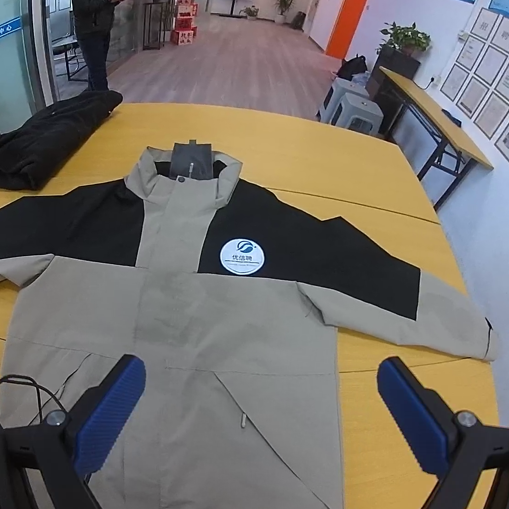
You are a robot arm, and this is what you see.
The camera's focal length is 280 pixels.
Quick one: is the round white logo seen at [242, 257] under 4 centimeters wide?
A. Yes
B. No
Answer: B. No
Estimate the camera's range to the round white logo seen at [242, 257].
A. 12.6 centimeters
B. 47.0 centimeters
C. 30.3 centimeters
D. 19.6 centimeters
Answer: B. 47.0 centimeters
